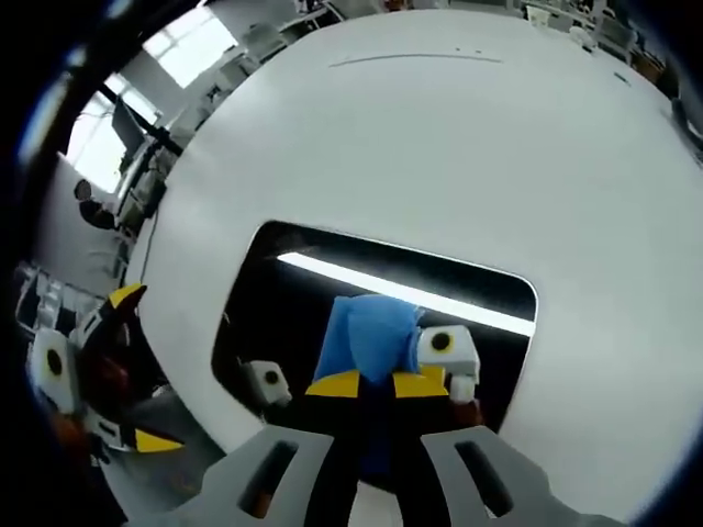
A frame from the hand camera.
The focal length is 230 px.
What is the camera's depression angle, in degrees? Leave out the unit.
61

